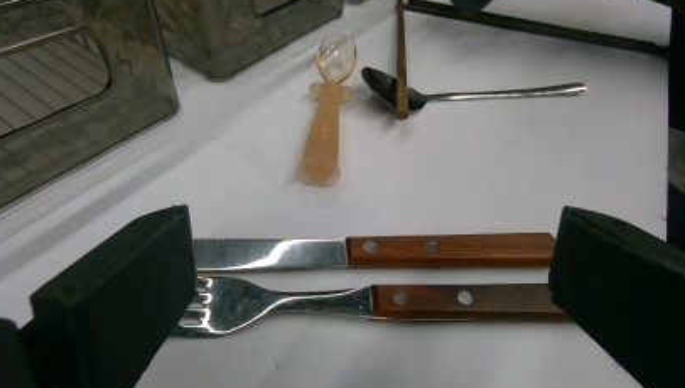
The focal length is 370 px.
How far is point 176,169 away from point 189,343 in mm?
90

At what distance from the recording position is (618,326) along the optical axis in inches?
2.78

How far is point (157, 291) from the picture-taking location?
0.07m

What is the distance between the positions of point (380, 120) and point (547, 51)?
0.20 meters

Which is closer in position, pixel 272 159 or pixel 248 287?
pixel 248 287

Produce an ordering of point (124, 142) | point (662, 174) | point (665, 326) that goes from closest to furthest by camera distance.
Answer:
point (665, 326)
point (124, 142)
point (662, 174)

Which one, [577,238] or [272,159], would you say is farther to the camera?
[272,159]

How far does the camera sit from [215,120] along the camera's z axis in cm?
21.3

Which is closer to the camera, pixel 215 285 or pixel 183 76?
pixel 215 285

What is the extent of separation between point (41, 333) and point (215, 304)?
0.299 feet

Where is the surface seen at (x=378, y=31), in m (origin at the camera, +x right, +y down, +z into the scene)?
(0.031, -0.138, 0.310)

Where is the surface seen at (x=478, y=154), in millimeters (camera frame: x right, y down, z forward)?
(82, -24, 222)

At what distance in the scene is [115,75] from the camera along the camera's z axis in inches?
6.69

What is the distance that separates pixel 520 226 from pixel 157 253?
0.570ft

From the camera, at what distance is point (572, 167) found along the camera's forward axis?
0.736 ft

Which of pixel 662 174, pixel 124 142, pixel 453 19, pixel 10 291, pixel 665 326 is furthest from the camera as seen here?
pixel 453 19

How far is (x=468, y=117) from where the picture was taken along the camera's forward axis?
0.806ft

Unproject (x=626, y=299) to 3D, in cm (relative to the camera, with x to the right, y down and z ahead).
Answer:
(5.3, 2.0, 6.8)

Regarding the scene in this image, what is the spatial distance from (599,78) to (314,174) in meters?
0.27

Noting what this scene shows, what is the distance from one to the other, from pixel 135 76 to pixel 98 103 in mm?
22

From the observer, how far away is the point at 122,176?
179 mm

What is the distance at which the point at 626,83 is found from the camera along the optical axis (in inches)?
11.85

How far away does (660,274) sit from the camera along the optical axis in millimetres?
62
